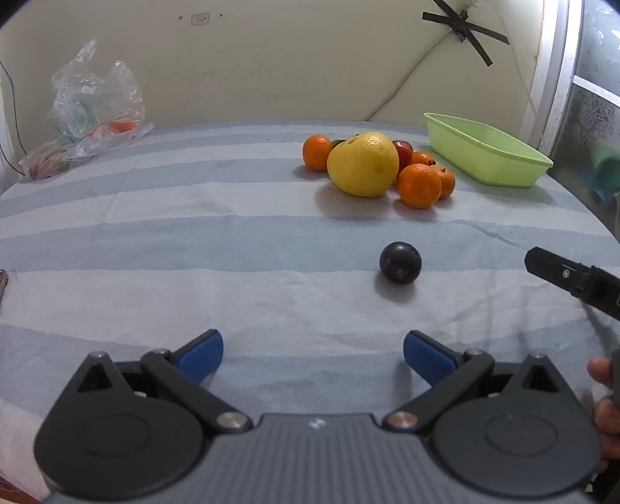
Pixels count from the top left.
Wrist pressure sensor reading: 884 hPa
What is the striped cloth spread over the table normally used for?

It is normally used to cover and protect a table.

Please tell me the depth of the spot at pixel (373, 200) as seen from the camera.

Around 25.9 centimetres

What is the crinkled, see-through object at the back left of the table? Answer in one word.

Bag

What's nearer the camera in this picture, the spot at pixel (334, 203) or the striped blue cloth located at (194, 240)?

The striped blue cloth located at (194, 240)

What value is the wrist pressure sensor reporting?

The wrist pressure sensor is reporting 884 hPa.

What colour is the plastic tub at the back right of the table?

The plastic tub is light green.

